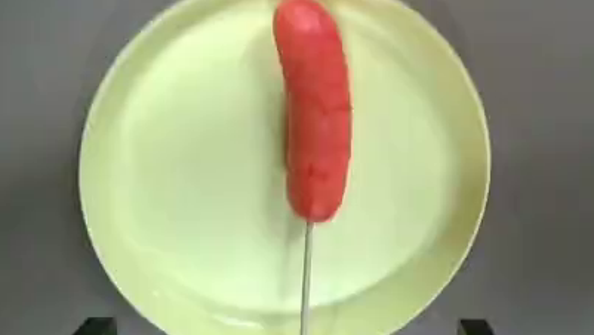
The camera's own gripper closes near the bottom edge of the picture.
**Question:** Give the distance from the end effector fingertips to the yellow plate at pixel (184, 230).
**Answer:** 0.129 metres

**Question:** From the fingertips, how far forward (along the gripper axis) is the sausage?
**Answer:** 0.090 metres

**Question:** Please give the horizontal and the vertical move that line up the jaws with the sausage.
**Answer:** Right 0.003 metres, then up 0.048 metres

